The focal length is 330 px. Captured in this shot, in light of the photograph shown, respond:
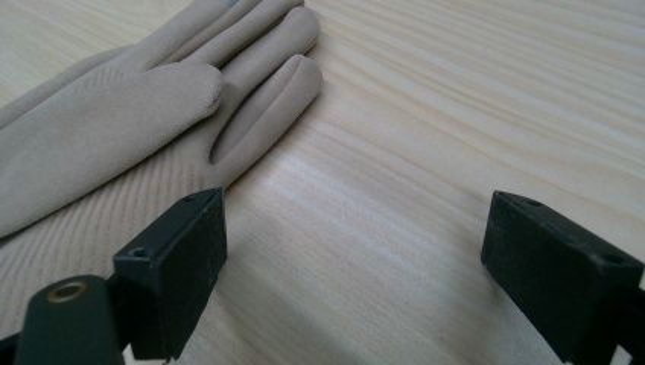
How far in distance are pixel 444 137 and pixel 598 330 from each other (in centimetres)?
8.0

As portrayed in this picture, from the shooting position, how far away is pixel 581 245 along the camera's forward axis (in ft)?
0.198

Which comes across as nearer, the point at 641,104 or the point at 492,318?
the point at 492,318

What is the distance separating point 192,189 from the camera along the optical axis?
0.096 m

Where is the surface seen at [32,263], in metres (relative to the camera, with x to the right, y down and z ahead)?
(-0.074, 0.021, 0.084)

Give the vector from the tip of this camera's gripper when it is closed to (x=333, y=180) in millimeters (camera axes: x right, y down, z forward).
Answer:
(-5, -7, 5)

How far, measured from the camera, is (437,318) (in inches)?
3.76

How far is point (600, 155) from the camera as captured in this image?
0.395ft

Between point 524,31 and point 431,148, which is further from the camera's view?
point 524,31

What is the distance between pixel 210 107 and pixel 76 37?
10.4cm

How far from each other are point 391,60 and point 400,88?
0.017 metres

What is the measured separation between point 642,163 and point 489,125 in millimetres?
54

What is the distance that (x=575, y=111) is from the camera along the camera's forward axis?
0.429 ft

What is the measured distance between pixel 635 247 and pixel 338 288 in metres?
0.095

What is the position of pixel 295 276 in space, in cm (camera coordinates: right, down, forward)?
(-0.8, 2.9, 10.1)

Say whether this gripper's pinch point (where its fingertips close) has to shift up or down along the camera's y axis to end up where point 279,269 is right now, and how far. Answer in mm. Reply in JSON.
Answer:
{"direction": "down", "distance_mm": 21}

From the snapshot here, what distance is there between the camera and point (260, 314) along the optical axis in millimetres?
96

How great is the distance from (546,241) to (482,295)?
3.8cm

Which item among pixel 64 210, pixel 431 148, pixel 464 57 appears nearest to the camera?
pixel 64 210

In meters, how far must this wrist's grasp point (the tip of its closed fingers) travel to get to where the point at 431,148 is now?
0.039

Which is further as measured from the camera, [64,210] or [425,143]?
[425,143]

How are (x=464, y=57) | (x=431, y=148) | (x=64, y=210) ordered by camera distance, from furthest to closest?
(x=464, y=57)
(x=431, y=148)
(x=64, y=210)

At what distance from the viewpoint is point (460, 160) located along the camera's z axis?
0.397ft

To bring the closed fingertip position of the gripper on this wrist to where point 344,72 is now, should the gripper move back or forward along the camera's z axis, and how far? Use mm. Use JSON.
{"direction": "forward", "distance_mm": 31}

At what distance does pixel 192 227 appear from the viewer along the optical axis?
0.069 meters

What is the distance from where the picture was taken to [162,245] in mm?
61

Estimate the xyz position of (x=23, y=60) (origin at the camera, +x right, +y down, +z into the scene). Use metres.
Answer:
(-0.132, -0.054, 0.146)
